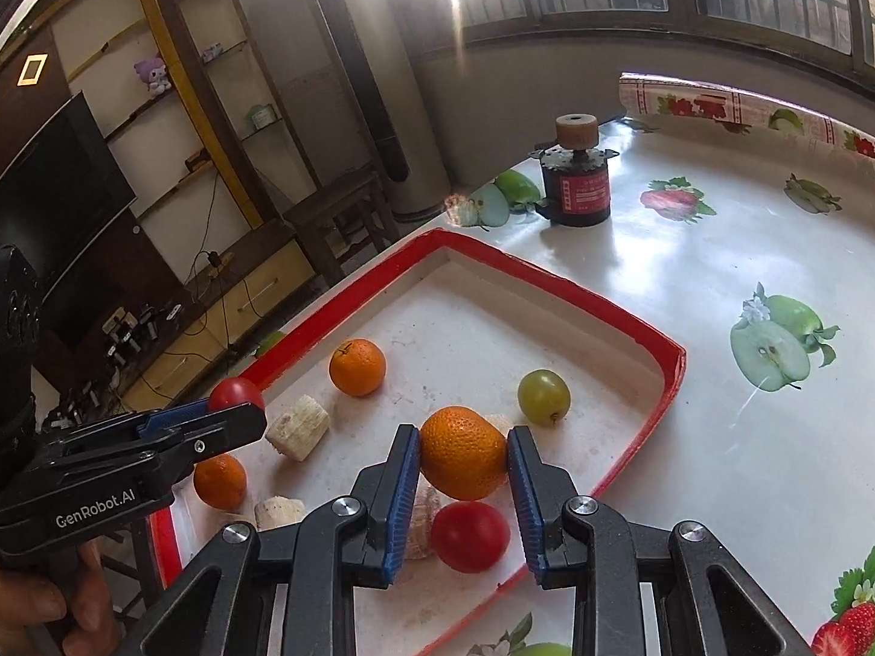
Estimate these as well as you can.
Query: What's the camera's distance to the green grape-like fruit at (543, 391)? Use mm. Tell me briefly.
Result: The green grape-like fruit at (543, 391) lies at roughly 171 millimeters from the camera.
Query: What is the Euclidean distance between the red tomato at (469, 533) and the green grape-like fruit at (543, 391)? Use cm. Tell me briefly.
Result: Straight-line distance, the red tomato at (469, 533) to the green grape-like fruit at (543, 391): 7.4 centimeters.
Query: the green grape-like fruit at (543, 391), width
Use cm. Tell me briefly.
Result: For the green grape-like fruit at (543, 391), the width is 2.4 centimeters.
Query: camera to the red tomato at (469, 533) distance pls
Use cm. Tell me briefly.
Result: From the viewpoint of this photo, the red tomato at (469, 533) is 13.2 centimeters away.
